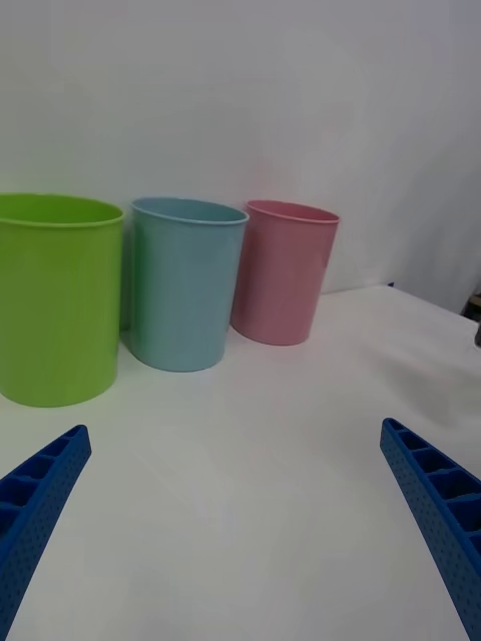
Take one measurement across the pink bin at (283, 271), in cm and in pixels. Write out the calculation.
Real size ≈ 25.0 cm
Edges: (270, 343), (294, 203)
Apparent size = √((294 − 270)² + (343 − 203)²) = 142 px
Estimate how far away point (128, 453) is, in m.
0.407
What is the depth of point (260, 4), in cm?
53.5
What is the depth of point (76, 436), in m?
0.142
